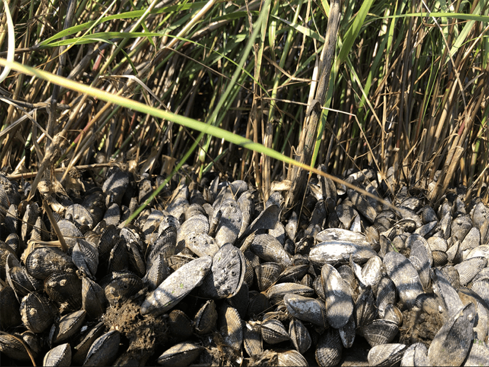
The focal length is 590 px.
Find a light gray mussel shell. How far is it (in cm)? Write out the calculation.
Pixel: (176, 286)
Edge pixels: (142, 314), (211, 258)
Size in the image = √((211 − 142)² + (314 − 258)²) = 89 px
Real size ≈ 8.0 cm
Distance from the camera = focal length × real size ÷ size in the image = 590 × 8.0 ÷ 89 = 53.0 cm
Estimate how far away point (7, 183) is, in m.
0.67
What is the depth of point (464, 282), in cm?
60.3
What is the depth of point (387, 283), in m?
0.57
